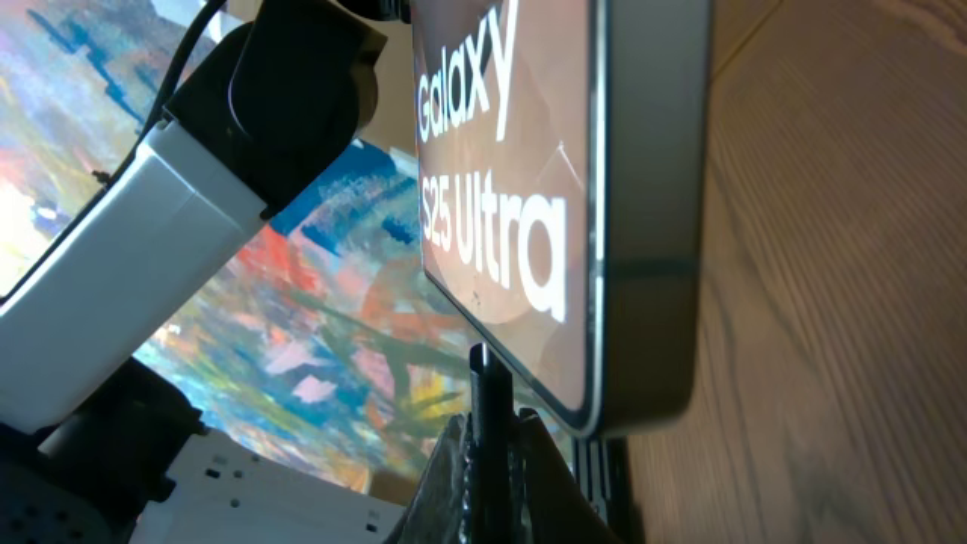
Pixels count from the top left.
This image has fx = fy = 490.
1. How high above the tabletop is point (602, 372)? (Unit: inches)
11.3
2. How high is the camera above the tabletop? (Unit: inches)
12.0
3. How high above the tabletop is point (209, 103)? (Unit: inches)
15.0
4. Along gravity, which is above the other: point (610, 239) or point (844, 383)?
point (610, 239)
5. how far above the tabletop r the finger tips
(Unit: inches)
10.7
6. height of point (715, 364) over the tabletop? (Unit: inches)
0.0
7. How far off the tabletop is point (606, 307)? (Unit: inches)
11.4
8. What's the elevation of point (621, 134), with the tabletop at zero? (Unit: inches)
11.5
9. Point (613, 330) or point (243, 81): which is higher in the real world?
point (243, 81)
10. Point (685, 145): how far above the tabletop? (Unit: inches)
11.4
